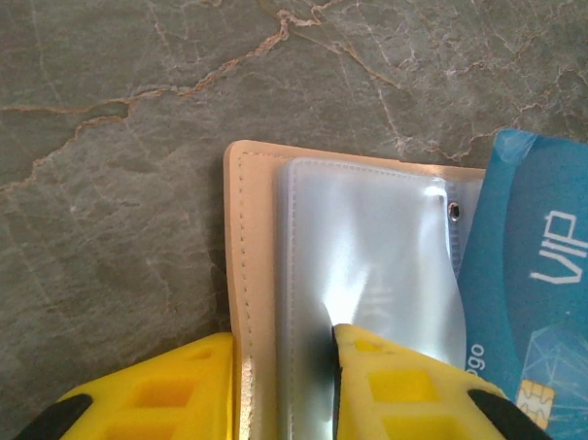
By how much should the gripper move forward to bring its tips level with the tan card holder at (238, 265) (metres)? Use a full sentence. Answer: The approach depth from the fingertips to the tan card holder at (238, 265) is about 0.010 metres.
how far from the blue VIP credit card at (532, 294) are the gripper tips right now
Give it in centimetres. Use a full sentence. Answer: The blue VIP credit card at (532, 294) lies roughly 6.9 centimetres from the fingertips.
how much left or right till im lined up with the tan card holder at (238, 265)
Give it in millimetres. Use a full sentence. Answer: In the left-right direction, the tan card holder at (238, 265) is displaced from the claw by 13 millimetres to the left.
